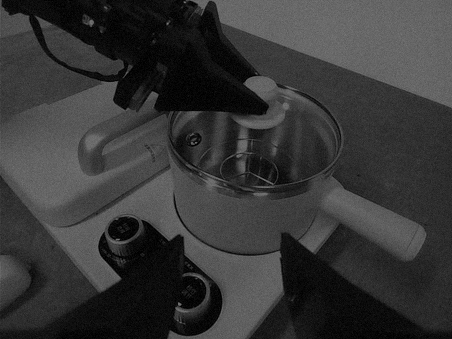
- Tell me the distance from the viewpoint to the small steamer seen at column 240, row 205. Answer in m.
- 0.244 meters
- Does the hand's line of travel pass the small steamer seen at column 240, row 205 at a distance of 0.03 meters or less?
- no
